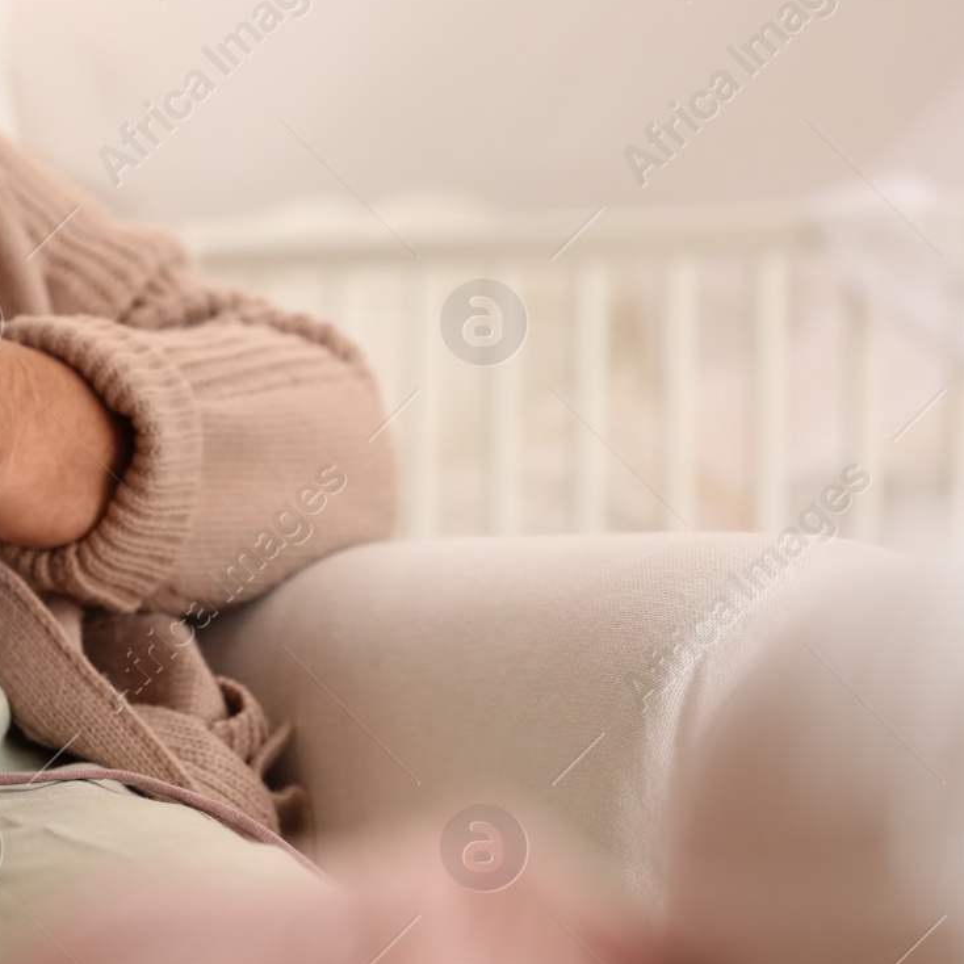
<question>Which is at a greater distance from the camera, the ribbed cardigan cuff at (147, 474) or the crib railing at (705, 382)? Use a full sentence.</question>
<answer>Checking the ribbed cardigan cuff at (147, 474) against the crib railing at (705, 382), the farther from the camera turns out to be the crib railing.</answer>
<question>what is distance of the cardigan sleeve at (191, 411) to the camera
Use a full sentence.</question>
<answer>Looking through the camera, the cardigan sleeve at (191, 411) is about 0.804 m away.</answer>
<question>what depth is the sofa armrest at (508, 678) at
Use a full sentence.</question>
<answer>The sofa armrest at (508, 678) is at a depth of 0.730 m.</answer>
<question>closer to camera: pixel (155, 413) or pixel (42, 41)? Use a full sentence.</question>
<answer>Of pixel (155, 413) and pixel (42, 41), the camera is closer to pixel (155, 413).</answer>
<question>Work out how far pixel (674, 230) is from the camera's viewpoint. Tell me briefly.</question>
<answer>Along the camera's viewing axis, pixel (674, 230) is 1.437 m out.</answer>
